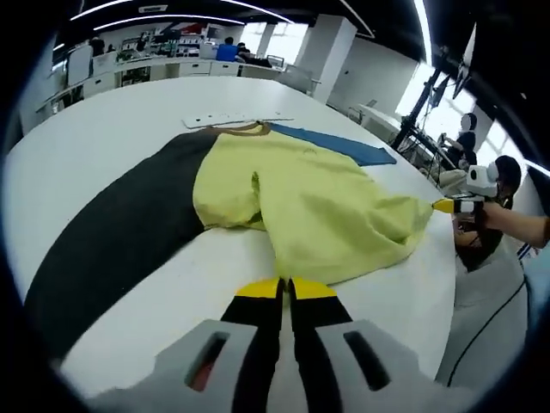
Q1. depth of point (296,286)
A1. around 10.0 centimeters

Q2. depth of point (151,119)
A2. around 28.2 centimeters

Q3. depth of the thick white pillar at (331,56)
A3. around 299.5 centimeters

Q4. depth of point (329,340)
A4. around 5.1 centimeters

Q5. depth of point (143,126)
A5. around 25.9 centimeters

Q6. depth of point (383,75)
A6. around 326.5 centimeters

